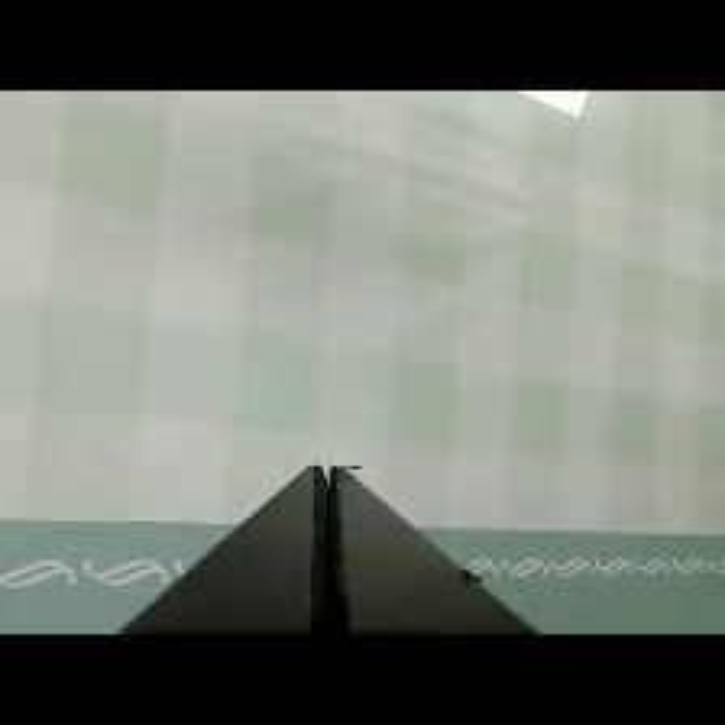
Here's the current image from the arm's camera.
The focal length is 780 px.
**Question:** depth from camera for the spot at pixel (606,419)
Measure in cm.
**Answer:** Roughly 43.5 cm.

**Question:** The spot at pixel (477,555) vs the spot at pixel (147,344), which is nearer the lens?
**Answer:** The spot at pixel (147,344).

**Question:** Along the viewing direction, how far away is the spot at pixel (66,506)? Measure in cm.
**Answer:** Roughly 28.1 cm.

**Question:** Measure the straight-line distance from the spot at pixel (66,506) to the spot at pixel (30,121). Measure in cm.
**Answer:** Roughly 14.0 cm.

**Question:** What is the distance between the camera and the spot at pixel (199,228)? Measure in cm.
**Answer:** Roughly 31.3 cm.

**Question:** Can you tell me which is farther away, the spot at pixel (30,121) or the spot at pixel (535,451)?
**Answer:** The spot at pixel (535,451).

**Question:** What is the direct line distance between the spot at pixel (477,555) and the spot at pixel (606,419)? Measure in cm.
**Answer:** Roughly 11.7 cm.

**Question:** What's the 3D distance the spot at pixel (199,228) to the spot at pixel (535,451)? Measure in cm.
**Answer:** Roughly 20.9 cm.

